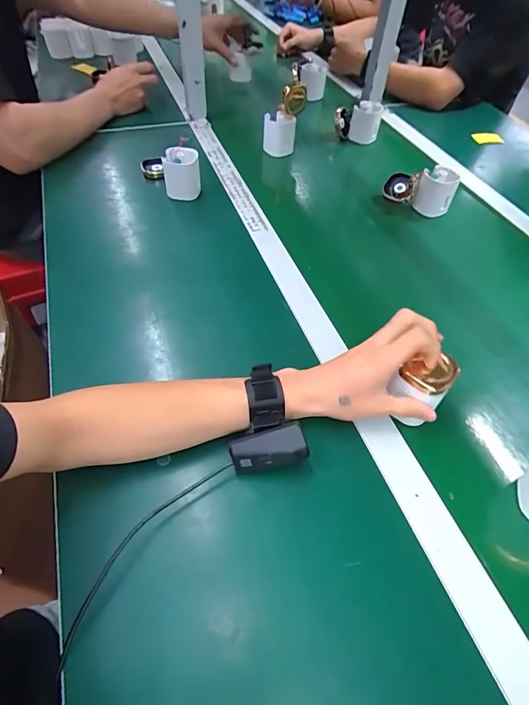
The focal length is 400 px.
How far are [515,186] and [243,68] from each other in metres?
0.705

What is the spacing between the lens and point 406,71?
2.934 ft

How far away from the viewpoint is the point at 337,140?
2.675 feet

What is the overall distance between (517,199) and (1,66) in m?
1.099

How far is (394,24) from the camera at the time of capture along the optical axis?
81.9 cm

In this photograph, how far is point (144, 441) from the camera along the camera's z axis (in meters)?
0.355

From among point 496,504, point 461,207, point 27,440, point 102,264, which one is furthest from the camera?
point 461,207

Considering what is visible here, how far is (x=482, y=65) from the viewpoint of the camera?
0.919m

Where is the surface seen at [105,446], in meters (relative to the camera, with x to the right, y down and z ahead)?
(-0.137, 0.081, 0.344)

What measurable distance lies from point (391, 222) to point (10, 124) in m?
0.635

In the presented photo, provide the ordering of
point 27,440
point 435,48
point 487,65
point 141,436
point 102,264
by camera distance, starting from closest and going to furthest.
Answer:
point 27,440 → point 141,436 → point 102,264 → point 487,65 → point 435,48

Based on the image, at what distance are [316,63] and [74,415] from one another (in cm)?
96.0

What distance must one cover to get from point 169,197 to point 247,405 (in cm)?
43.7

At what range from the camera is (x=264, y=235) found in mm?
622

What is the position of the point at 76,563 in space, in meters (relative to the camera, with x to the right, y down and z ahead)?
(-0.162, 0.183, 0.345)

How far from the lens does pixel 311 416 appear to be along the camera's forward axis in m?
0.402

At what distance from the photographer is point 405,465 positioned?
39.3 centimetres

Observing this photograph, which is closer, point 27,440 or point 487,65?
point 27,440

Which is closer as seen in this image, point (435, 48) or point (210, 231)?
point (210, 231)

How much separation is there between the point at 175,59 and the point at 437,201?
949mm

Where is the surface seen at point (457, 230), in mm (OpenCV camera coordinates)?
(333, -211, 689)

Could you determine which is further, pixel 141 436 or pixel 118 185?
pixel 118 185

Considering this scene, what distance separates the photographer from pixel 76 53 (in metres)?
1.060
